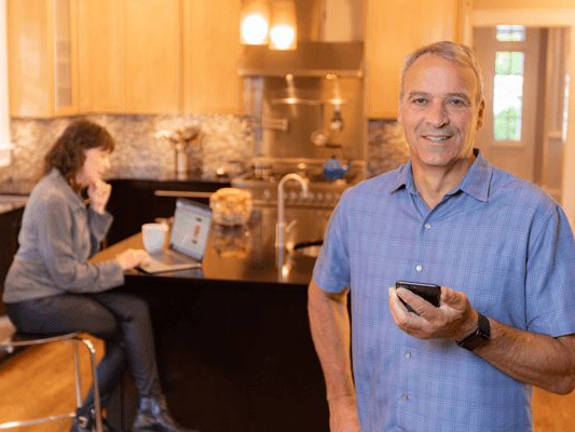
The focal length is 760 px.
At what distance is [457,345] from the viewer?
60.3 inches

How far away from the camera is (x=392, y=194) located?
1.73 m

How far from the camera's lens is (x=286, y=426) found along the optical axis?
11.0 ft

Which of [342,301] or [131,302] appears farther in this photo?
[131,302]

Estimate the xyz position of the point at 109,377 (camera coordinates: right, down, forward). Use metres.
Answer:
(-0.81, 0.73, 3.45)

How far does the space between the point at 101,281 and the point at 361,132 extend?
3711mm

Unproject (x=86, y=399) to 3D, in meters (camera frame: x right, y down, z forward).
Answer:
(-0.91, 0.83, 3.45)

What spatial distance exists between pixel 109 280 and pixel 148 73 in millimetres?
3689

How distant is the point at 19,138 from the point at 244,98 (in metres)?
1.92

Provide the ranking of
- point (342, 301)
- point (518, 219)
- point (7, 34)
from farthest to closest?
1. point (7, 34)
2. point (342, 301)
3. point (518, 219)

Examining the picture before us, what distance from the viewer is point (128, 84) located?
668cm

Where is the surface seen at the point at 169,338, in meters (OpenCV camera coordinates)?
(-0.54, 0.56, 3.45)

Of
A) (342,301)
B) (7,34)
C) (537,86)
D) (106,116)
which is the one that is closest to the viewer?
(342,301)

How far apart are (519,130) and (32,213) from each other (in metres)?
8.71

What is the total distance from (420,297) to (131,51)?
572cm

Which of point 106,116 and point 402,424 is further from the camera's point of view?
point 106,116

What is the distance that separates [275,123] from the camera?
21.9 feet

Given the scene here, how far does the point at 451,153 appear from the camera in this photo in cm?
161

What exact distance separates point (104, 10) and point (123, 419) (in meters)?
4.07

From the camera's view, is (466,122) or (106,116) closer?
(466,122)

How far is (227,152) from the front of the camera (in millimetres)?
6940

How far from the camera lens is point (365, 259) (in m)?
1.71

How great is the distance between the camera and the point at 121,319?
3.41m
